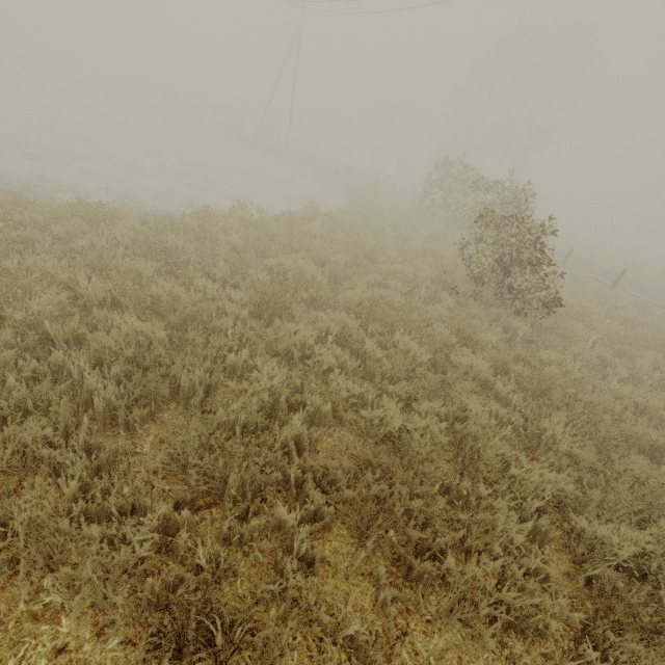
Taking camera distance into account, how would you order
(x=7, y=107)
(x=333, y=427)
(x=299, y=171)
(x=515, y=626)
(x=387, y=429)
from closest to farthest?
1. (x=515, y=626)
2. (x=387, y=429)
3. (x=333, y=427)
4. (x=7, y=107)
5. (x=299, y=171)

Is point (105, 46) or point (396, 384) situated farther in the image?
point (105, 46)

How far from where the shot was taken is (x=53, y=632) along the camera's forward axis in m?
2.01

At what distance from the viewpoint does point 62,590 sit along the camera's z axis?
6.79 feet

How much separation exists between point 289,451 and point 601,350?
7.90 metres

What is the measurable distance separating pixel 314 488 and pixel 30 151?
16.4 metres

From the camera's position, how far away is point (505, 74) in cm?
3478

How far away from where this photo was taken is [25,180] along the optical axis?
9078 mm

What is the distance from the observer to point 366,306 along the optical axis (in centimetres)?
613

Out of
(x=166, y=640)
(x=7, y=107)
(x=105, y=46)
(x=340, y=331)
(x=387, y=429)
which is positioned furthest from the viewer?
(x=105, y=46)

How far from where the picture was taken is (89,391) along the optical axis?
3.30 m

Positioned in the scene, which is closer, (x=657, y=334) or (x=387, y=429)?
(x=387, y=429)

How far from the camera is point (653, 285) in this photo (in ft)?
64.3

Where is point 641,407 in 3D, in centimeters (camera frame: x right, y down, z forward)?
(523, 127, 562)

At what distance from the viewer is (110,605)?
217 cm

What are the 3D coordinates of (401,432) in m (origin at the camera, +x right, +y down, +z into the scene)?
(0.81, 1.18, 3.92)

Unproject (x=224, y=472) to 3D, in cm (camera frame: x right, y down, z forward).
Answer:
(-90, 117, 279)

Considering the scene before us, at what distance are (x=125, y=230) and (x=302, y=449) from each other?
5.61 meters

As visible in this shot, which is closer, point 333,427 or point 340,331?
point 333,427
